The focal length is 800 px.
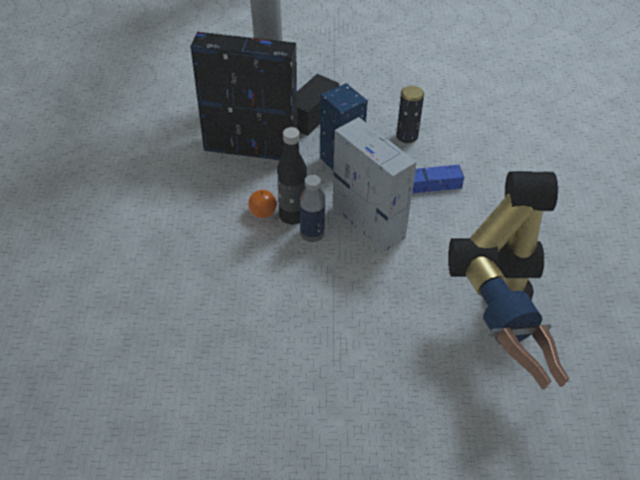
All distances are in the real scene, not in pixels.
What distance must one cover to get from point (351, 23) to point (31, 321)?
118.2cm

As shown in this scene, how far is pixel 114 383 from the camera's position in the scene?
4.685 ft

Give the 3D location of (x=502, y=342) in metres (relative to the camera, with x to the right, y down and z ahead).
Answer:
(0.295, 0.166, 1.287)

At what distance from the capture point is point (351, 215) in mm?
1672

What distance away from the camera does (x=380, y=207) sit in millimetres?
1563

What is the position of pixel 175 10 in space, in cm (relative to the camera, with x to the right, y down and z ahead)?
(-40.0, -63.6, 220.5)

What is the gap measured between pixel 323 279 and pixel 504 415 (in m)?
0.436

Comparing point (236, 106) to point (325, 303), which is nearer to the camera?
point (325, 303)

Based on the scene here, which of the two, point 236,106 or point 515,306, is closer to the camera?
point 515,306

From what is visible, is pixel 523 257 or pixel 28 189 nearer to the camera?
pixel 523 257

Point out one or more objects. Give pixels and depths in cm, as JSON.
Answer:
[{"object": "box", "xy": [372, 183], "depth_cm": 154.3}]

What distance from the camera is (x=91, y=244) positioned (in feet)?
5.387

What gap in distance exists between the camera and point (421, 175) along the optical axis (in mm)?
1738

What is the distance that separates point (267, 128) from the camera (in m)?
1.747

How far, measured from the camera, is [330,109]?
1.677 m

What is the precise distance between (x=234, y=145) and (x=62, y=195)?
1.284ft

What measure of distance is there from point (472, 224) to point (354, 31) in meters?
0.738

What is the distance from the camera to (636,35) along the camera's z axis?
2.157 meters
